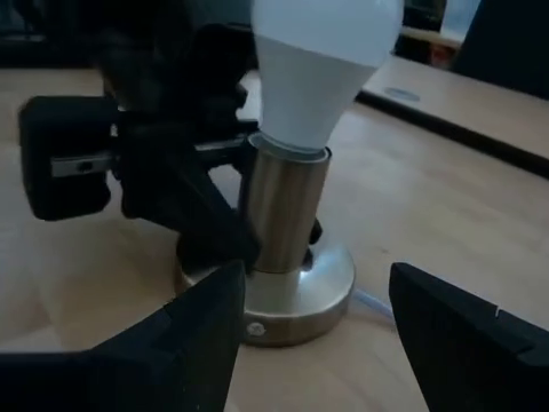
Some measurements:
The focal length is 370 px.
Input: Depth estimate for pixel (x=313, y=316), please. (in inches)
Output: 6.8 inches
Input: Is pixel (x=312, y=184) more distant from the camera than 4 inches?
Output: yes
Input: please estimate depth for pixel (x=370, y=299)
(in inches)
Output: 8.1 inches
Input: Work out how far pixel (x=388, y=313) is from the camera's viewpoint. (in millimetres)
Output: 200 millimetres
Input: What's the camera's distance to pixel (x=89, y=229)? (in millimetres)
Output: 227 millimetres
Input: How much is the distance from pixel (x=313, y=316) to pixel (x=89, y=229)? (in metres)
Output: 0.146 metres
